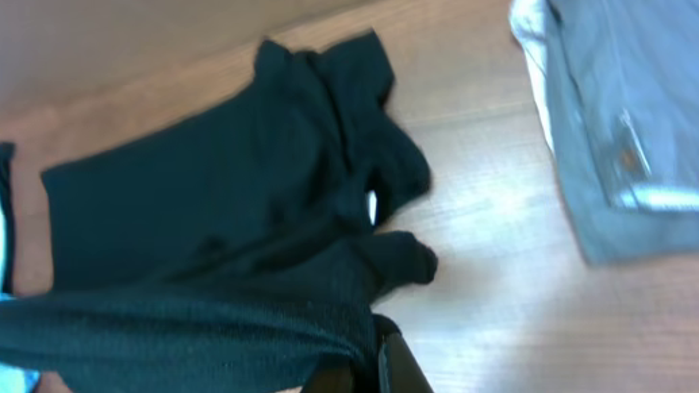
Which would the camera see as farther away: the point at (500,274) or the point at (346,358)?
The point at (500,274), it's more distant.
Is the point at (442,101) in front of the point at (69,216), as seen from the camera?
Yes.
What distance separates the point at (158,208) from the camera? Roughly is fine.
55 cm from the camera.
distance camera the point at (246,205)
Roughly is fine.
Maybe 50 cm.
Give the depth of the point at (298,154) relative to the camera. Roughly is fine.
The camera is 48 cm from the point at (298,154).
